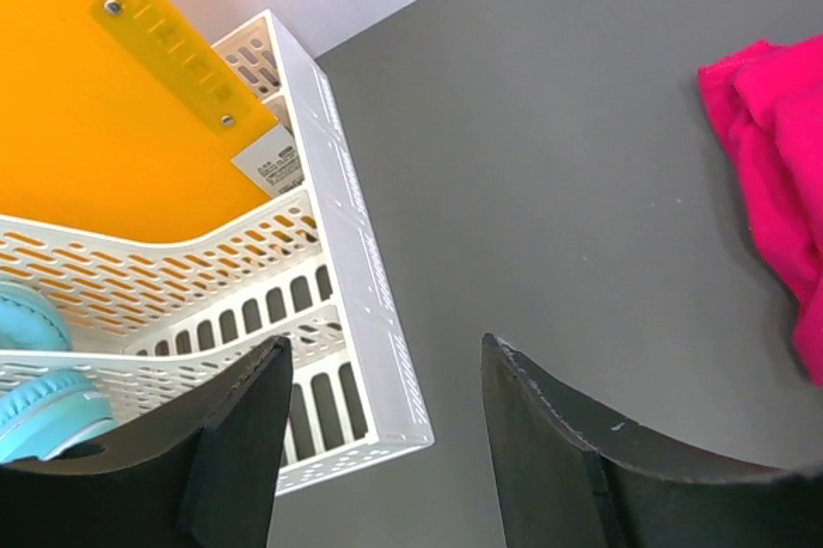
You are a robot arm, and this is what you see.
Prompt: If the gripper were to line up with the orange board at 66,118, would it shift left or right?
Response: Hmm, left.

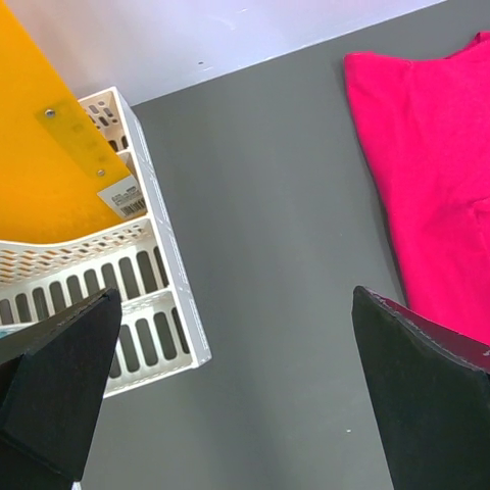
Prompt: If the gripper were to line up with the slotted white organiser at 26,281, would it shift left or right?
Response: Hmm, left.

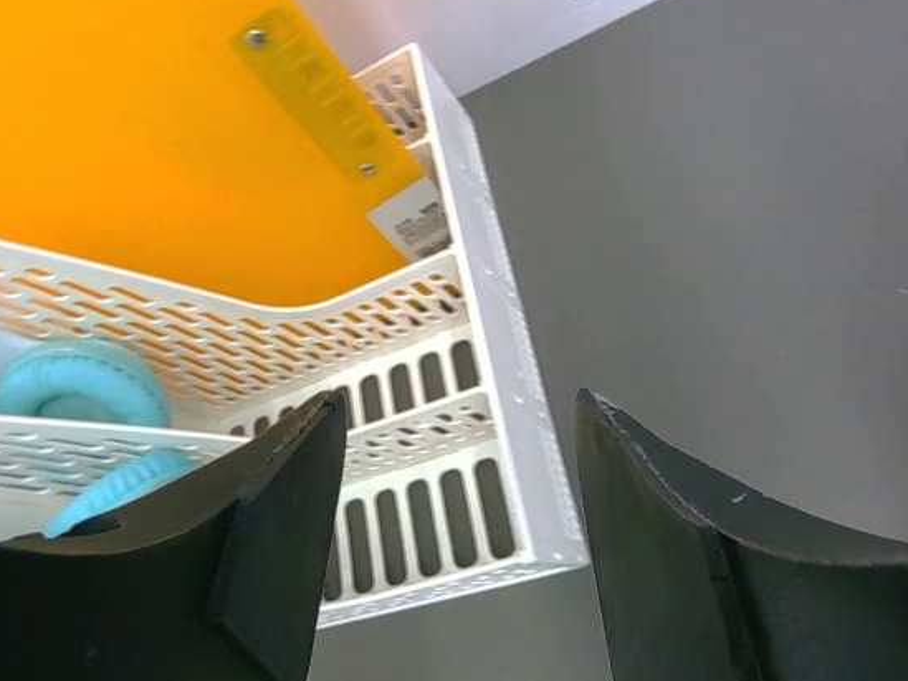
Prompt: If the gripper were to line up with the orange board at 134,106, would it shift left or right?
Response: Hmm, left.

